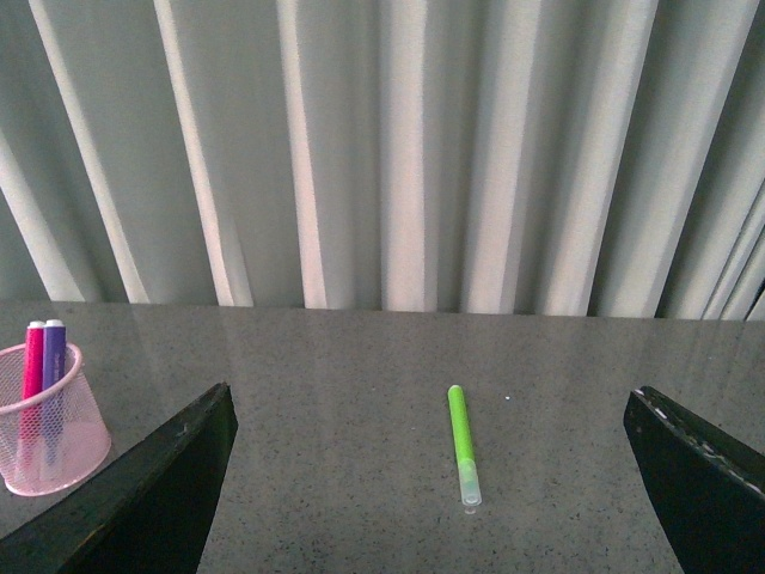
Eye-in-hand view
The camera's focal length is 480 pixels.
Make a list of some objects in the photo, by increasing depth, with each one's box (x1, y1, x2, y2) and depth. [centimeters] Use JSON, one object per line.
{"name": "pink mesh cup", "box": [0, 344, 111, 496], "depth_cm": 38.0}
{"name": "green marker", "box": [447, 385, 482, 513], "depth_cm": 39.5}
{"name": "pink marker", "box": [17, 320, 45, 474], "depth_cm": 39.6}
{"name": "purple marker", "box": [42, 319, 66, 480], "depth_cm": 40.0}

